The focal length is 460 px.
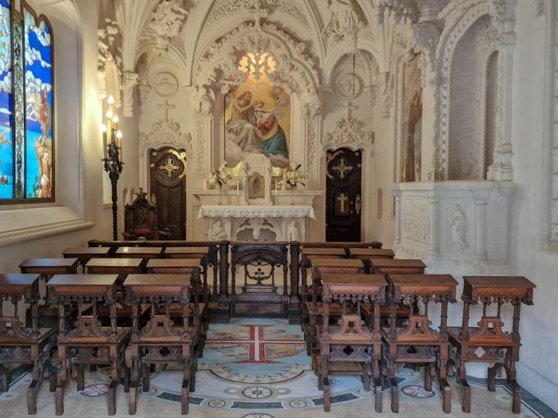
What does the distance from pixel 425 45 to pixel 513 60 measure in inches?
84.6

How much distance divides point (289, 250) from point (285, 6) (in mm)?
7885

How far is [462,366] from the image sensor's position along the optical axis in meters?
4.10

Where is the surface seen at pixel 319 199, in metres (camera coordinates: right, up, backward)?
(1.11, 0.25, -12.54)

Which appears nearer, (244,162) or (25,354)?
(25,354)

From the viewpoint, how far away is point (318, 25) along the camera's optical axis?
12.2 m

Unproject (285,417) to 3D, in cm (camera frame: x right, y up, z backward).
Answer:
(5, -176, -384)

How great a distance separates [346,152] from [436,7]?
6.24 meters

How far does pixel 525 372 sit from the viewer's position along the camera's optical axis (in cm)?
459

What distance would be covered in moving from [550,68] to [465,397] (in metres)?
3.23

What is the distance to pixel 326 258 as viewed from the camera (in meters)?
5.57

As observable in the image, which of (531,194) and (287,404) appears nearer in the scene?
(287,404)

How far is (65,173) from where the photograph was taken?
7604 millimetres

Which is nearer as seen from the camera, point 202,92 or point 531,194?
point 531,194

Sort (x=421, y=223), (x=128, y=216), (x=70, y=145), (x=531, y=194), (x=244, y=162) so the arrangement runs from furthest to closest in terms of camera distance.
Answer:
(x=244, y=162)
(x=128, y=216)
(x=70, y=145)
(x=421, y=223)
(x=531, y=194)

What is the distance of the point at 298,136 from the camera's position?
1260 centimetres

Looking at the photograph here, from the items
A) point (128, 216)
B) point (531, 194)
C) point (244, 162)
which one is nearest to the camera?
point (531, 194)

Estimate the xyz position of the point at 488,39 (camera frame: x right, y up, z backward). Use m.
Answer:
(3.03, 2.45, -6.68)

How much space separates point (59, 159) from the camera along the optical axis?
24.9 ft

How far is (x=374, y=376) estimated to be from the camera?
4.03m

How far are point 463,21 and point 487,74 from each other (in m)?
0.87

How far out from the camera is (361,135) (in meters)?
12.6

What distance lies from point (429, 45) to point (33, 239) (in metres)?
6.37
